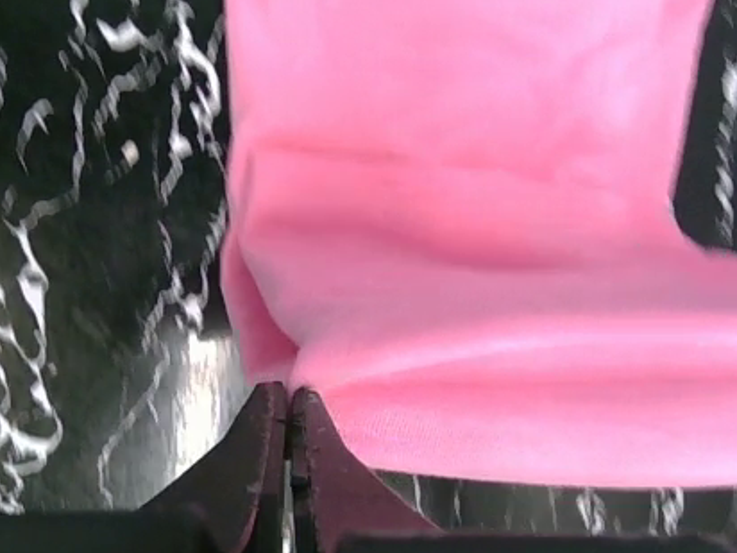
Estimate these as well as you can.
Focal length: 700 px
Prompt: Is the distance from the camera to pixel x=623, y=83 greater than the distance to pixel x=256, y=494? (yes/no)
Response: yes

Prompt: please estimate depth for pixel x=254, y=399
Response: 0.134 meters

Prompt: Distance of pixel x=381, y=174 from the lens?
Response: 0.314 meters

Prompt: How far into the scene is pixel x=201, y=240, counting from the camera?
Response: 0.300 meters

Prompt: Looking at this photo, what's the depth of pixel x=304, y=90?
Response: 0.307 meters

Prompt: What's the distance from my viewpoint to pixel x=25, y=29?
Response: 0.272 meters

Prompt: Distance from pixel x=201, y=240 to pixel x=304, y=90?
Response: 0.079 meters

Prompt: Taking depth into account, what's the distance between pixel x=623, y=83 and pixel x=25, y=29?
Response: 0.277 meters

